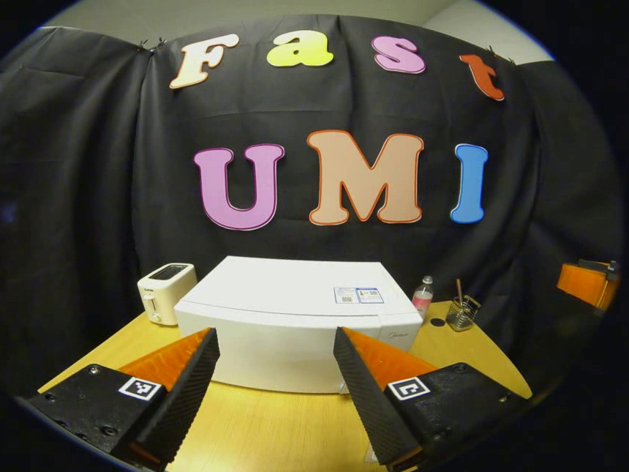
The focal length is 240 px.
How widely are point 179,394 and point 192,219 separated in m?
0.761

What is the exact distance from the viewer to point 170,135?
67.2 centimetres

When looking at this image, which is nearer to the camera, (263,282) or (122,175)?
(263,282)

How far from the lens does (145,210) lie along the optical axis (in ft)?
2.304

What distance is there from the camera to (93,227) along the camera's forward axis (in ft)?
1.733

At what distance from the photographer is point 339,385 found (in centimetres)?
33.8

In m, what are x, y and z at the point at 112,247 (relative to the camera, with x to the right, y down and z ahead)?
(-0.728, 0.057, 0.616)

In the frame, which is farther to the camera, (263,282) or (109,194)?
(109,194)

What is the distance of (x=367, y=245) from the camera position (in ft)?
2.233

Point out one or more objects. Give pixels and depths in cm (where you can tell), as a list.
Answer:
- pale toaster [165, 292]: 54.1 cm
- wooden table [276, 430]

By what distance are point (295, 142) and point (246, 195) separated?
23.6cm

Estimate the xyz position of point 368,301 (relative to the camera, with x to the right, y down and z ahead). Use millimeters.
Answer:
(90, 119, 357)

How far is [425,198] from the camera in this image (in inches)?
24.91

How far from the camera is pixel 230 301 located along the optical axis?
0.334 metres

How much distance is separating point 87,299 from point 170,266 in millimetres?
352

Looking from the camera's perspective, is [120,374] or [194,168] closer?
[120,374]

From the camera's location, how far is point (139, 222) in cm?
70.8

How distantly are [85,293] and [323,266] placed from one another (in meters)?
0.768
